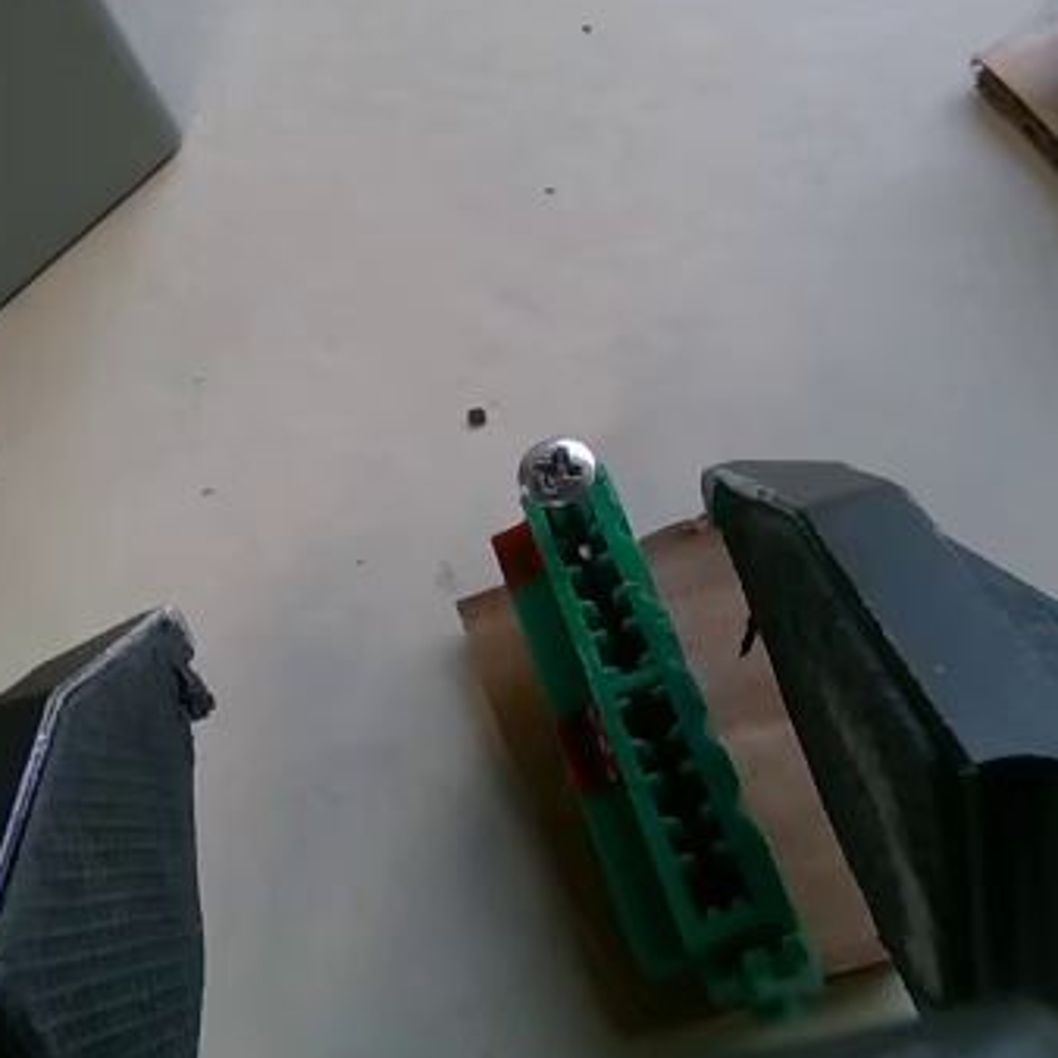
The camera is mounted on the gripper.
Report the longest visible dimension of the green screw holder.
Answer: approximately 5.4 centimetres
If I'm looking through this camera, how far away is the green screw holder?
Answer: approximately 10.8 centimetres
